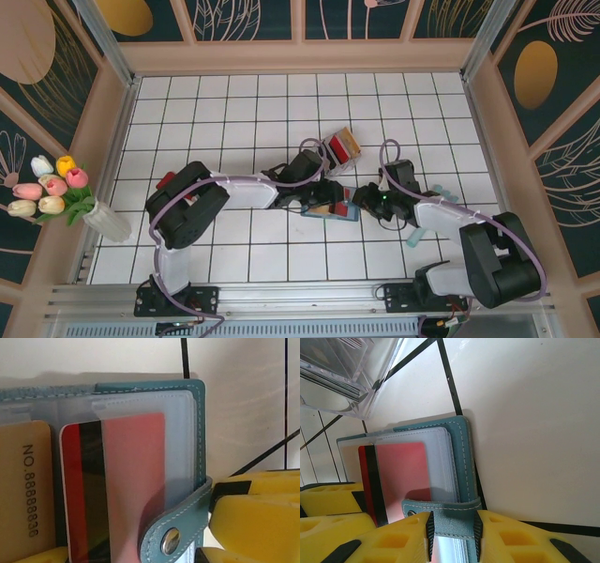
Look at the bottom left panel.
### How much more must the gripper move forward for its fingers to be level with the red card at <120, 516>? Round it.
about 1 centimeter

